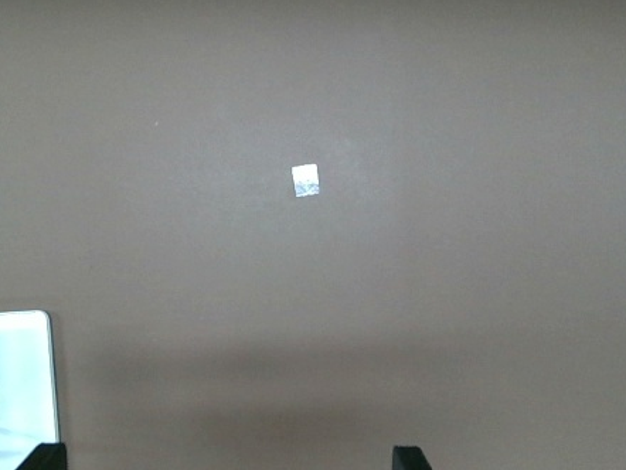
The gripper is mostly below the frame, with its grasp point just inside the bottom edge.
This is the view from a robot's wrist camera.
I need to center on the tiny white square scrap seen at (305, 173). Shift left or right?
right
In the approach direction, what's the distance between the fingertips and the tiny white square scrap seen at (305, 173)? [centimeters]
40.1 centimeters
